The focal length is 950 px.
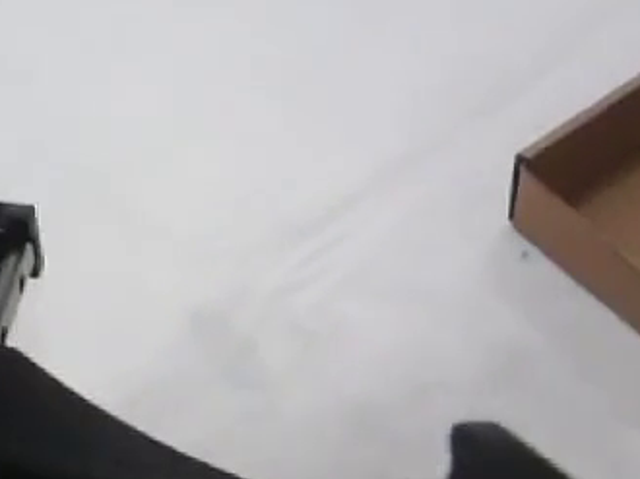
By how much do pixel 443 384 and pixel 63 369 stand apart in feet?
0.494

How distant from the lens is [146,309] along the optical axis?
0.395 m

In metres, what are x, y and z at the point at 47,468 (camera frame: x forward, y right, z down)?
(0.153, -0.045, 0.038)

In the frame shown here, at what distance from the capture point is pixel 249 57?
49.1 centimetres

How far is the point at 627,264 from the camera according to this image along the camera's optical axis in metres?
0.357

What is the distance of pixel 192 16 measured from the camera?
0.514 meters

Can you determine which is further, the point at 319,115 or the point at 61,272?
the point at 319,115

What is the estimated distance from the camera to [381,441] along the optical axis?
354mm

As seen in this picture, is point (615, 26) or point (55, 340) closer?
point (55, 340)

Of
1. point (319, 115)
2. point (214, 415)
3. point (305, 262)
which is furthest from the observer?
point (319, 115)

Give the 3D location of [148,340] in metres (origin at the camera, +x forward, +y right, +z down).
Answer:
(0.385, -0.070, 0.042)

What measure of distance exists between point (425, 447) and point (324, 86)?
0.649ft

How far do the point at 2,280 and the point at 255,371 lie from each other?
0.600 ft

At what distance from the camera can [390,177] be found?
0.434 meters

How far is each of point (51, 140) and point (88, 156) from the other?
0.078 ft

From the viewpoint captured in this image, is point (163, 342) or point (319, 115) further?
point (319, 115)

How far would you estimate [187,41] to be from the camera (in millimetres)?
502

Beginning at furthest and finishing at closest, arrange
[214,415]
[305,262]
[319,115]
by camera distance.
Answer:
[319,115] → [305,262] → [214,415]

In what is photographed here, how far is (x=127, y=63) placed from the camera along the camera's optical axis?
1.620 ft

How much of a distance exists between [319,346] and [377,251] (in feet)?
0.174

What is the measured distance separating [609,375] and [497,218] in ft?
0.272

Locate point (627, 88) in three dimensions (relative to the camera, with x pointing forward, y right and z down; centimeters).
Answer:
(40.0, 12.2, -6.1)

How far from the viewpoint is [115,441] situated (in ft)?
0.526
